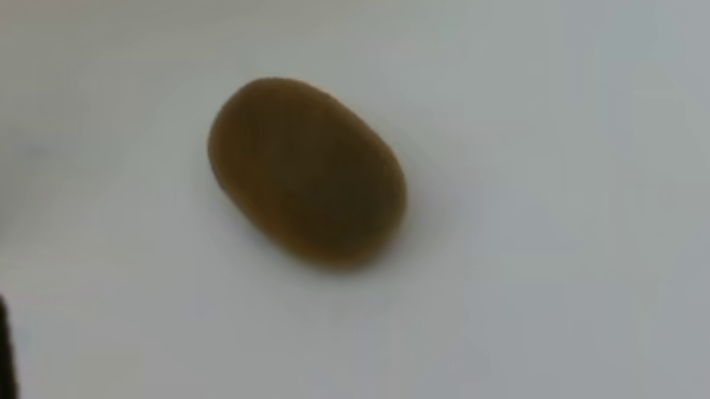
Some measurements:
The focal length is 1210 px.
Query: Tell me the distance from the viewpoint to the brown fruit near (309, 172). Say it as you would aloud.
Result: forty-two centimetres
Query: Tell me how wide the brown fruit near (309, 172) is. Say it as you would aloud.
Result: five centimetres
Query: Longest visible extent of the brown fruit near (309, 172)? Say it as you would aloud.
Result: eight centimetres
